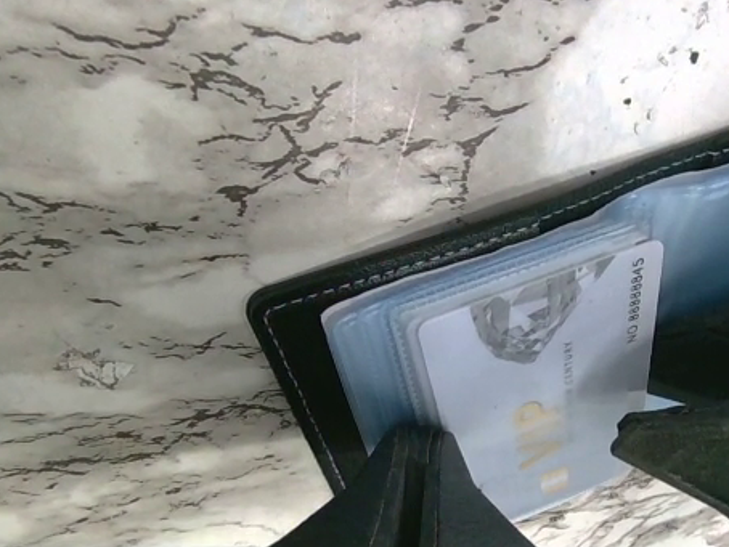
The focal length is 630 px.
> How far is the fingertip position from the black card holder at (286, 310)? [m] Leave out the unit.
0.048
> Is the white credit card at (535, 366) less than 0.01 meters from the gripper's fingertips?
No
